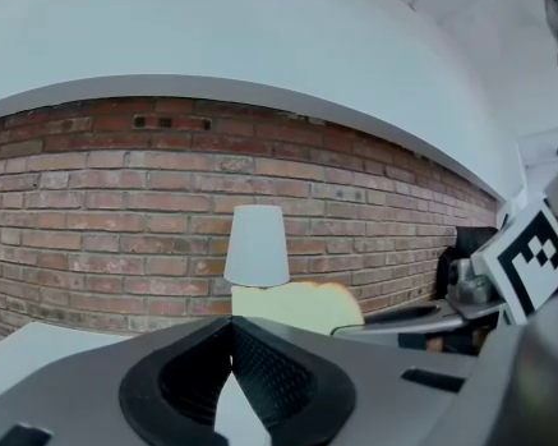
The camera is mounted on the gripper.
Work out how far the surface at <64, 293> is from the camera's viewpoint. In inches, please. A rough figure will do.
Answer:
From the viewpoint of this photo, the surface at <64, 293> is 12 in away.
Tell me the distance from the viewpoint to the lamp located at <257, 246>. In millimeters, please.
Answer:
The z-distance from the camera to the lamp located at <257, 246> is 400 mm.
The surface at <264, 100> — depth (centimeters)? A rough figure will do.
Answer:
The range from the camera to the surface at <264, 100> is 47 cm.
